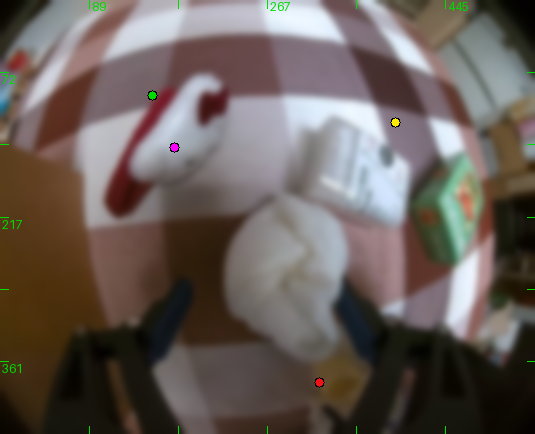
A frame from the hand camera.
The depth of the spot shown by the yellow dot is 0.161 meters.
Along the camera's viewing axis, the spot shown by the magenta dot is 0.090 meters out.
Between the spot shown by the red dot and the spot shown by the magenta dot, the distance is 0.190 meters.
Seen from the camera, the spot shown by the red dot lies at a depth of 0.124 meters.
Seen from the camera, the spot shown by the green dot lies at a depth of 0.131 meters.
